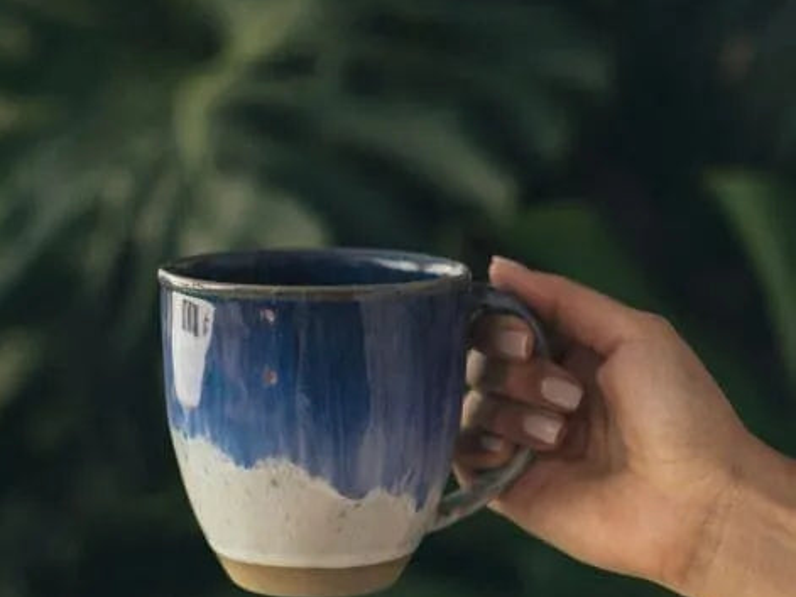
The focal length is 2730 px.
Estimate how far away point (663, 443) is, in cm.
85.1
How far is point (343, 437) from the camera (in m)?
0.759
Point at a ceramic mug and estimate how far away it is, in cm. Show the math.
Position in the image: (321, 410)
Endpoints: (318, 596), (325, 251)
Span in the image = √((325 - 318)² + (596 - 251)²) = 345 px
True span ≈ 9.7 cm
Distance = focal length · true span / span in the image = 2730 · 9.7 / 345 = 76.8 cm
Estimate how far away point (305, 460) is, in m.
0.761
